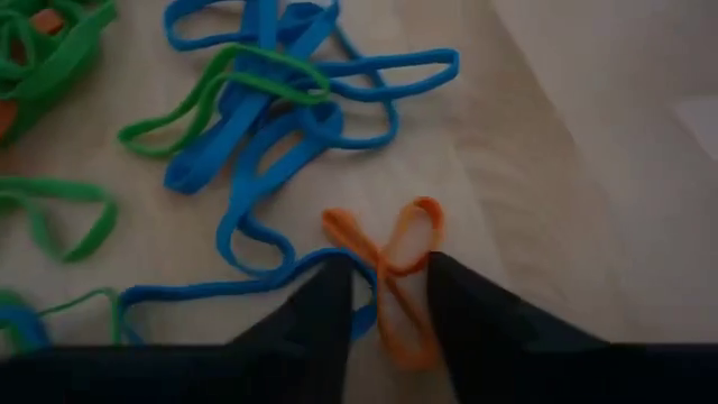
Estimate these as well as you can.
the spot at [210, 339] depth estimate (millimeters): 92
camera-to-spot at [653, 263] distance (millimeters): 101
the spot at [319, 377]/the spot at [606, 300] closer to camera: spot at [319, 377]
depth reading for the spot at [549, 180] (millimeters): 110
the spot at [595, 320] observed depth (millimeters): 96
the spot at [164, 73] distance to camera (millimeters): 129
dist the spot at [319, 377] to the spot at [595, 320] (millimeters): 76
